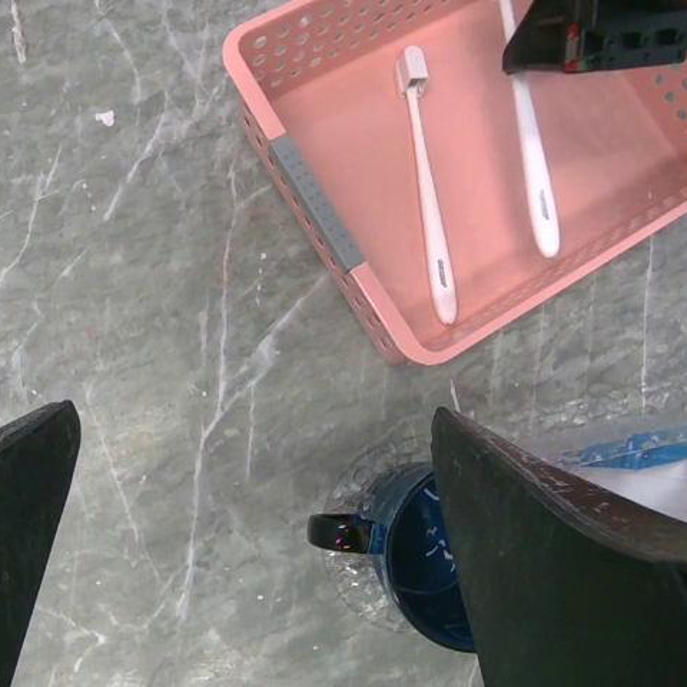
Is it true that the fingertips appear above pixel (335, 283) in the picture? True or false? False
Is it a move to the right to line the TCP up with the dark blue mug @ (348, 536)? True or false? True
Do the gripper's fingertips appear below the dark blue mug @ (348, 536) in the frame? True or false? False
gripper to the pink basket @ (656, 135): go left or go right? Right
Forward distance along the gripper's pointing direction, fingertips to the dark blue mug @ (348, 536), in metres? 0.037 m
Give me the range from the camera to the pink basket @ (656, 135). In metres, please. 0.439 m
